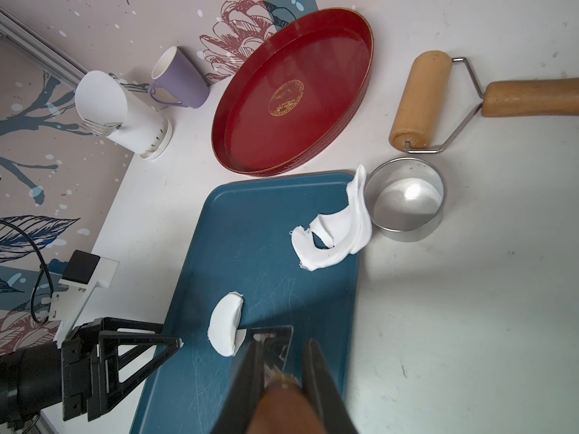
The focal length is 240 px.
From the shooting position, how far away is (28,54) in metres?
0.555

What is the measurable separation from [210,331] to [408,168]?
289mm

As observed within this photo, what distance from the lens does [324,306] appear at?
25.0 cm

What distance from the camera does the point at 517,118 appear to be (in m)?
0.229

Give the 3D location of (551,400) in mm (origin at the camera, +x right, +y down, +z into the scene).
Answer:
(169, 111, 162)

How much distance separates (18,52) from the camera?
1.805 ft

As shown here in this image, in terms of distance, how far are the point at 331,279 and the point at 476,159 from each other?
0.175 meters

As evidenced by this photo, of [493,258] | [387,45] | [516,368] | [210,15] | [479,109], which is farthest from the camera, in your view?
[210,15]

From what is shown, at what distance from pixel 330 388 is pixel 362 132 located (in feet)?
0.979

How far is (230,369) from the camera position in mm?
275

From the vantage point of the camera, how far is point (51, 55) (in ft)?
1.889

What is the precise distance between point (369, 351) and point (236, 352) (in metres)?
0.148

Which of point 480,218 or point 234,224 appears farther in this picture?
point 234,224

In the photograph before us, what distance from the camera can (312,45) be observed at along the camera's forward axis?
1.416 feet

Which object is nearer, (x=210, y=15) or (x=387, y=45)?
(x=387, y=45)

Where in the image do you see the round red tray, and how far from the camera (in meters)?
(254, 123), 0.437 meters

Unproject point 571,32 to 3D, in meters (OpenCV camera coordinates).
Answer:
(0.264, -0.162, 0.233)

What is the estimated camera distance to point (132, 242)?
0.517 meters
